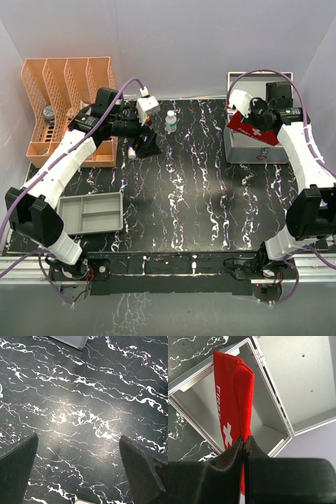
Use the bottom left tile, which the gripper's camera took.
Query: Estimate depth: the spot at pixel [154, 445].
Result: approximately 41.7 centimetres
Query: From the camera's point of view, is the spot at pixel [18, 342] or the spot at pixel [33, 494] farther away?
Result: the spot at pixel [18, 342]
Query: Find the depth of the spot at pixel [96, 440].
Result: approximately 39.6 centimetres
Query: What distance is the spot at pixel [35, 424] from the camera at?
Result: approximately 38.0 centimetres
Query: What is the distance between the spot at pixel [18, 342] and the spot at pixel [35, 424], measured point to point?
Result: approximately 26.2 centimetres
